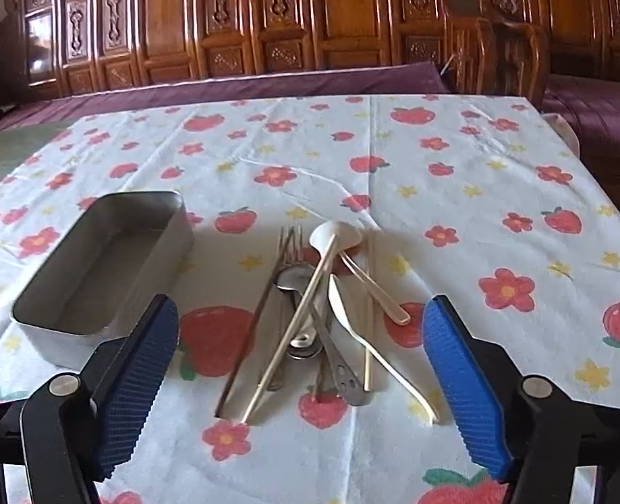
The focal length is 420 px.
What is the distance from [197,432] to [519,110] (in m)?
0.722

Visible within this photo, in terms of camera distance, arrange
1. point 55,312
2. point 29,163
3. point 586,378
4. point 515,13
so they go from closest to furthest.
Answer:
point 586,378 < point 55,312 < point 29,163 < point 515,13

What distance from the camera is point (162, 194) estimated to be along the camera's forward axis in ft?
1.435

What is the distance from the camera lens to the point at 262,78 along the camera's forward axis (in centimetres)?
129.8

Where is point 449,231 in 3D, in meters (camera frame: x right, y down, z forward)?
(0.149, -0.020, 0.427)

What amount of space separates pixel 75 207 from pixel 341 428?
483 mm

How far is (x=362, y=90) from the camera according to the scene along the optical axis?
43.41 inches

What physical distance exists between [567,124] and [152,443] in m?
0.949

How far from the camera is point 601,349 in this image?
0.281m

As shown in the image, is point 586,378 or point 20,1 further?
point 20,1

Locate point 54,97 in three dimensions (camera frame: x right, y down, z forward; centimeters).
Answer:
(-117.9, -67.5, 155.2)

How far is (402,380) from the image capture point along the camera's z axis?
0.959ft

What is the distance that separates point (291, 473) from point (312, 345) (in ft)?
0.357

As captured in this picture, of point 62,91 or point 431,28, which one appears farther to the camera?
point 62,91

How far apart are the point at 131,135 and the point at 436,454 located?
73.8 cm

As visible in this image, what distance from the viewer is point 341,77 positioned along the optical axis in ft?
4.016

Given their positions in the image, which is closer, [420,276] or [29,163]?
[420,276]

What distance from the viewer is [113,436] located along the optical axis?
0.070 m

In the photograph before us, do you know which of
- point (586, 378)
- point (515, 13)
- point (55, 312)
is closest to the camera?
point (586, 378)

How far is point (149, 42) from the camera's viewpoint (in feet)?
4.539

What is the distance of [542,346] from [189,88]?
135.8 cm

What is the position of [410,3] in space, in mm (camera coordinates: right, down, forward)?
(345, -818, 1180)

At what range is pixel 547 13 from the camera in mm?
1088
